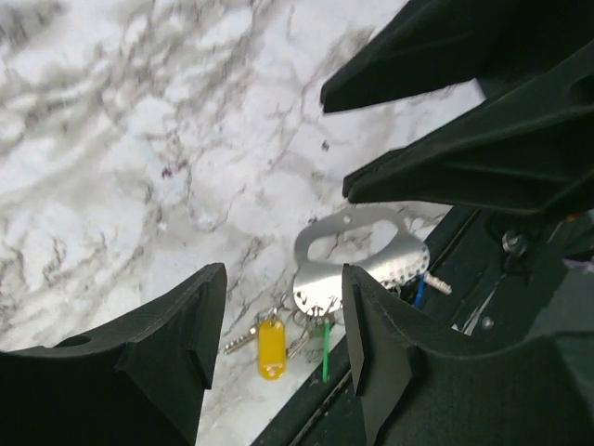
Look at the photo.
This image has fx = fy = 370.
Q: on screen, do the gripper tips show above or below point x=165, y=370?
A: above
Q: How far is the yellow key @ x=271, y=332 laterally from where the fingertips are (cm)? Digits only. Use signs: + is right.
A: -1.7
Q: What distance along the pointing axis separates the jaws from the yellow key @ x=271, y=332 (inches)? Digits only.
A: 1.8
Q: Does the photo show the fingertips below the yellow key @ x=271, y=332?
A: no
